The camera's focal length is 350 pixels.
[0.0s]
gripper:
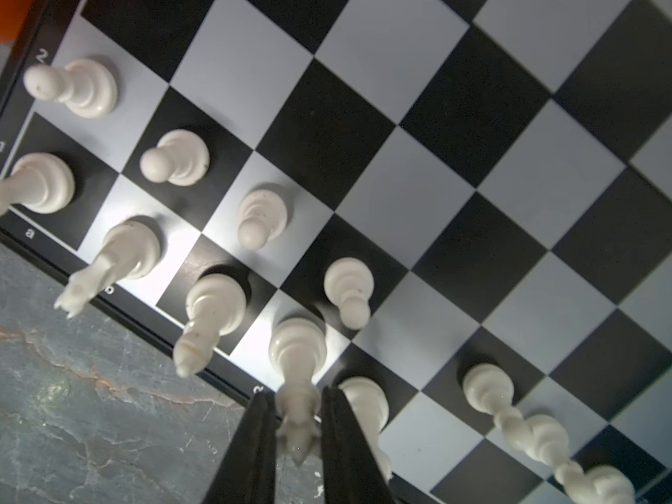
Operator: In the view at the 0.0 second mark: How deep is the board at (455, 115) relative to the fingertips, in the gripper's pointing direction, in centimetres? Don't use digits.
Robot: Four centimetres
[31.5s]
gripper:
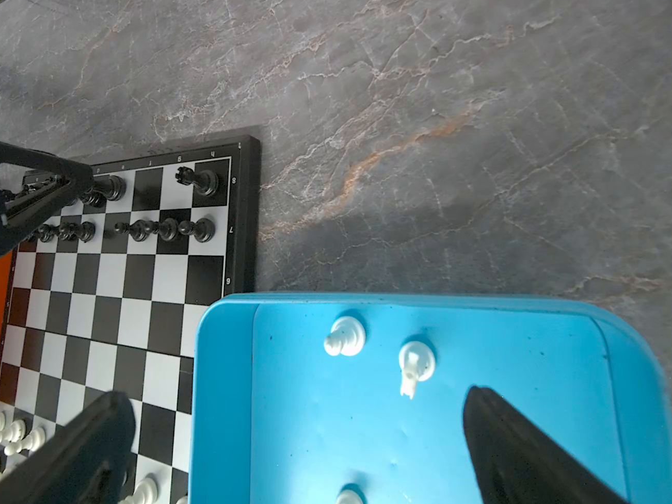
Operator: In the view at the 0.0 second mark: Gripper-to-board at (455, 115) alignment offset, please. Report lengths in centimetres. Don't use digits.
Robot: Five centimetres right, six centimetres up
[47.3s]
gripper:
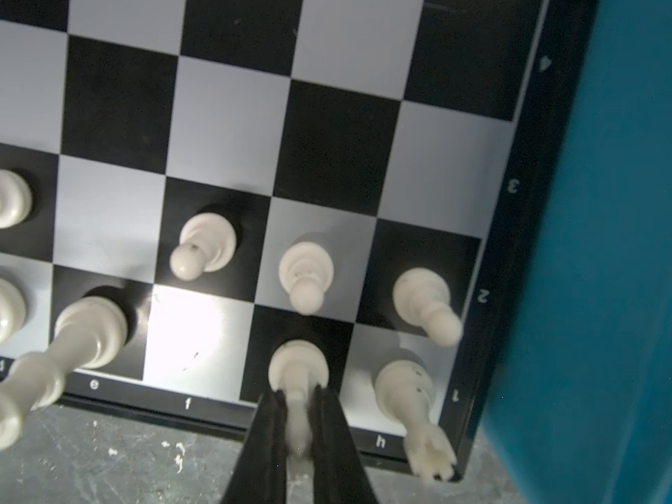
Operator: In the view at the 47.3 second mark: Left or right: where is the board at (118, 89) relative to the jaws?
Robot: Left
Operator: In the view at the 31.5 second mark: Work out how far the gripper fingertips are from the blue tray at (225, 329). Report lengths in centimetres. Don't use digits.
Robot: Eleven centimetres
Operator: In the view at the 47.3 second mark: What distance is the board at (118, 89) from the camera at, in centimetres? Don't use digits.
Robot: Ten centimetres
